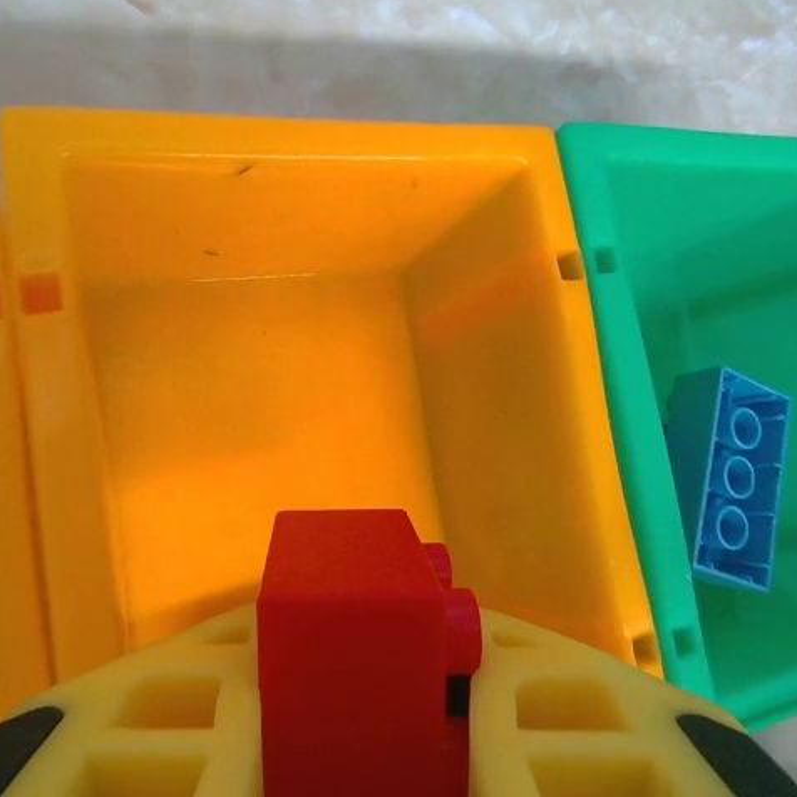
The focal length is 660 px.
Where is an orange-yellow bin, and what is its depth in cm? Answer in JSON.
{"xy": [282, 315], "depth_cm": 20.6}
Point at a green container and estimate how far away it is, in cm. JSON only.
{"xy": [747, 253], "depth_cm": 23.1}
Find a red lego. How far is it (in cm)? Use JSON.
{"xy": [367, 633], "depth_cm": 6.4}
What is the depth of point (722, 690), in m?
0.20
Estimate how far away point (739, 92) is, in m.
0.30
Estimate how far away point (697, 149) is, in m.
0.17
